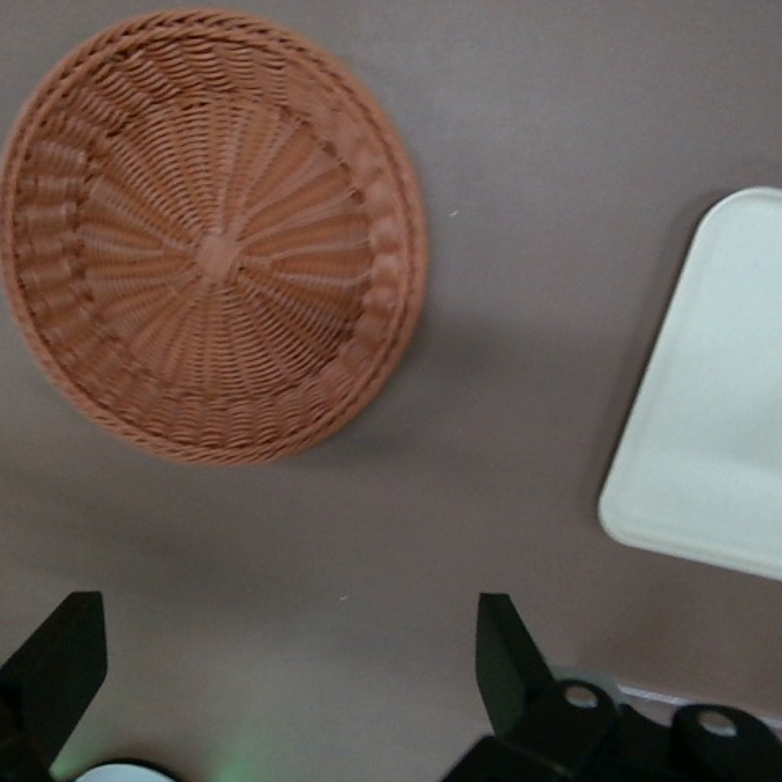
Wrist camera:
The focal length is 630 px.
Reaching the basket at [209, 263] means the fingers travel 8.3 centimeters left, 10.0 centimeters up and 31.2 centimeters forward.
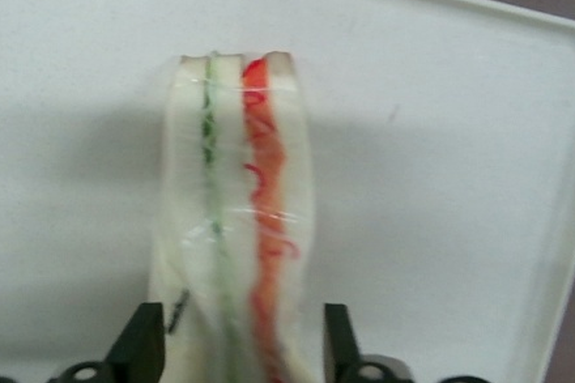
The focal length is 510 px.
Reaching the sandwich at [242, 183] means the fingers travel 0.2 centimeters left, 4.3 centimeters up and 2.1 centimeters forward.
